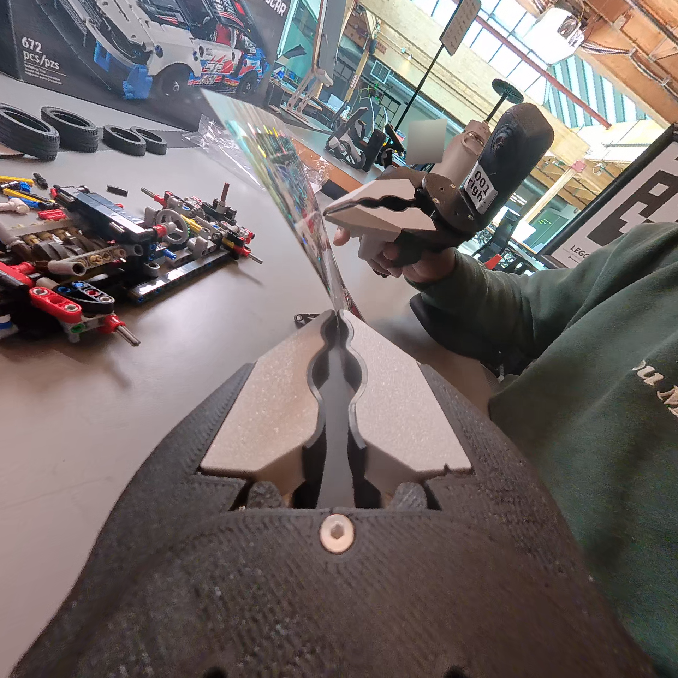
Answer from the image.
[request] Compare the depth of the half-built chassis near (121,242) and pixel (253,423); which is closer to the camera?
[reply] pixel (253,423)
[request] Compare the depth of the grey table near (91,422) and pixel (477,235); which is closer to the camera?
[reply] grey table near (91,422)
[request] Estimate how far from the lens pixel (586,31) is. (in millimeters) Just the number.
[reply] 3377
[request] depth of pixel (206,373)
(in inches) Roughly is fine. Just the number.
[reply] 8
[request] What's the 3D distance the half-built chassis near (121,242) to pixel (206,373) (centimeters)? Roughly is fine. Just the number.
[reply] 10
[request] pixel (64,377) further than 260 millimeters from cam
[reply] Nope
